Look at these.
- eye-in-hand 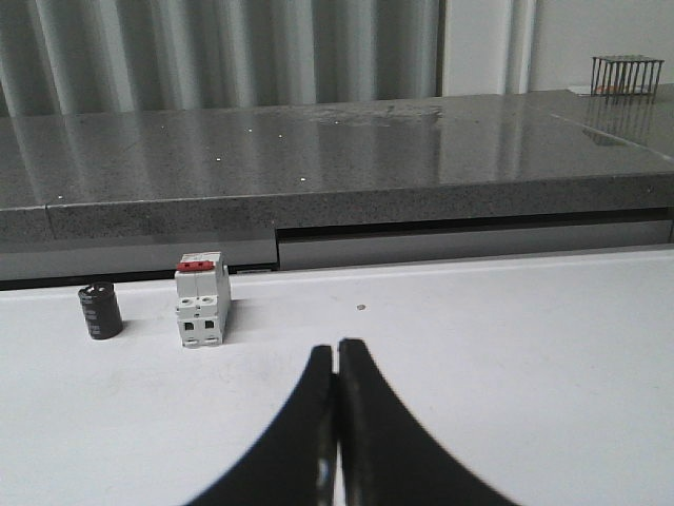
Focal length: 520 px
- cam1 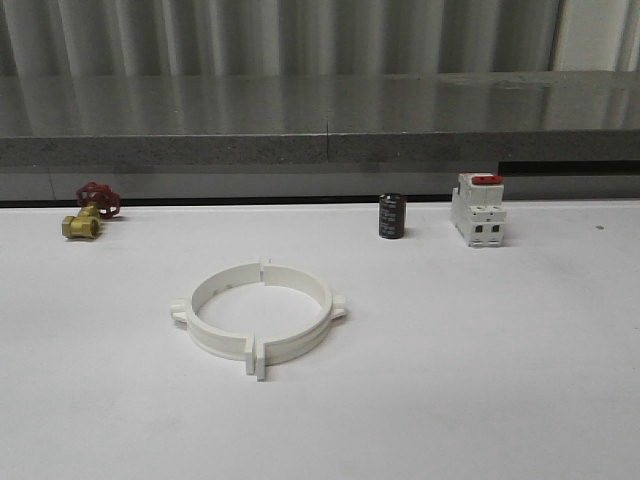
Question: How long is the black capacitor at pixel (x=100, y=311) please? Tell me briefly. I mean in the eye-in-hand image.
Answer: Around 5.3 cm, longest side.

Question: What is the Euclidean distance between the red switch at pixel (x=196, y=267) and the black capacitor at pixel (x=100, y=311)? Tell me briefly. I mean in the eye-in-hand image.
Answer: Somewhere around 10.0 cm.

